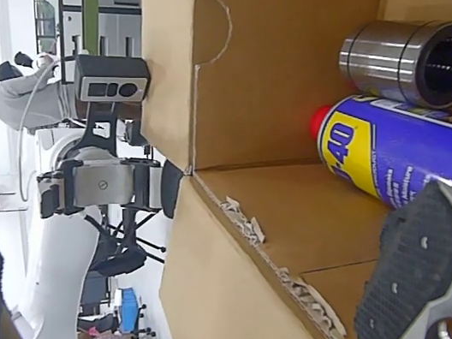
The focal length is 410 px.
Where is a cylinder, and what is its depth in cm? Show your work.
Pixel: (423, 56)
Edge pixels: (409, 23), (409, 103)
Size in pixels = 103 - 23 = 80 px
Actual size ≈ 4.8 cm
Distance from the camera = focal length · actual size / size in pixels = 410 · 4.8 / 80 = 24.6 cm
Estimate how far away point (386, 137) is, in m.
0.241
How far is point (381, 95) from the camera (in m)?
0.271
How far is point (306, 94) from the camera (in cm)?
31.2
